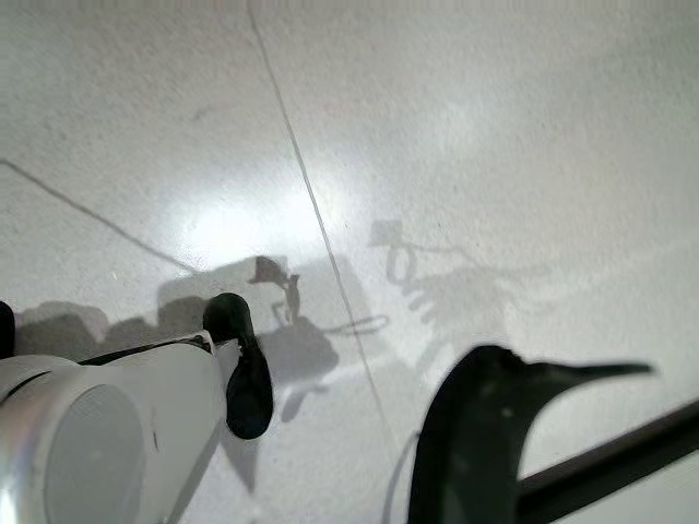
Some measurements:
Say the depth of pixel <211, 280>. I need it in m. Looks like 0.23 m.
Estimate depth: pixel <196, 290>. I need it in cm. 23 cm.
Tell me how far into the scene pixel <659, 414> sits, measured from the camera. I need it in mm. 248 mm from the camera.
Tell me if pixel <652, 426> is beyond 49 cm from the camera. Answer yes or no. no
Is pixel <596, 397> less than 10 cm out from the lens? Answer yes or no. no
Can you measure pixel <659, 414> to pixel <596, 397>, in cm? Just about 4 cm.
